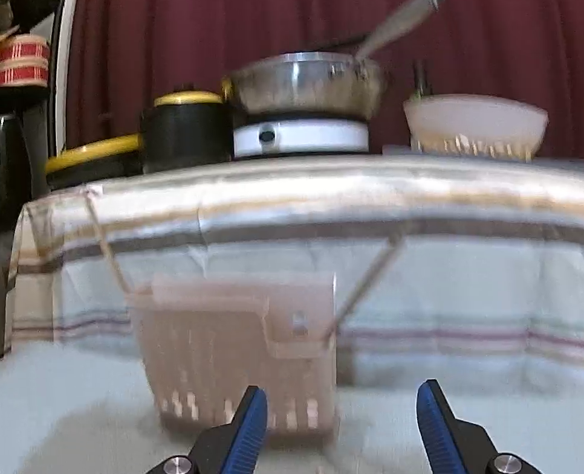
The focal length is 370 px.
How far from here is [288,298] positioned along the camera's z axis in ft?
1.065

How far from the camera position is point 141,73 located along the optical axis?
3.556ft

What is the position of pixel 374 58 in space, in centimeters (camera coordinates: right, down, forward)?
(19.4, -46.9, 86.2)

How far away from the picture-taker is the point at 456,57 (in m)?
0.807

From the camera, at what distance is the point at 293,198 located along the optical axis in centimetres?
47.2

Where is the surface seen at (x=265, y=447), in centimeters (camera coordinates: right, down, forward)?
(-2.9, 18.8, 29.6)

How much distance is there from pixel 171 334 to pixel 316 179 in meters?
0.291

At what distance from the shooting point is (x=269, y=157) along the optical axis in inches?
23.45

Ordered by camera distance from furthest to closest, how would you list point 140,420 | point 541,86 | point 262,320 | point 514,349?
point 541,86 > point 514,349 > point 140,420 > point 262,320

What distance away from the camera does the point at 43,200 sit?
2.450ft

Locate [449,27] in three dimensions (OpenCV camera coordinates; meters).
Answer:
(0.377, -0.568, 0.791)

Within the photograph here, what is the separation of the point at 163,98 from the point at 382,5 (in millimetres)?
599

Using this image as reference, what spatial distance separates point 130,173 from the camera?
2.702 ft

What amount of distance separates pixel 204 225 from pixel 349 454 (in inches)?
13.79

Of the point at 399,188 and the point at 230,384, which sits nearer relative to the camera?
the point at 230,384

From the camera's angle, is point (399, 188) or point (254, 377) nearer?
point (254, 377)

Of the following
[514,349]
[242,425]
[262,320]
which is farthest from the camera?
[514,349]

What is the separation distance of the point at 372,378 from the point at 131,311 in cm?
32.2

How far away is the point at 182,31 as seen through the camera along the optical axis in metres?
1.005

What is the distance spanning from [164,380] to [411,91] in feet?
2.796

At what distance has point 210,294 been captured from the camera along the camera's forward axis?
0.342m

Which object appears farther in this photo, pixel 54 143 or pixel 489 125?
pixel 54 143

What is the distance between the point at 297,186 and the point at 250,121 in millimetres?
207
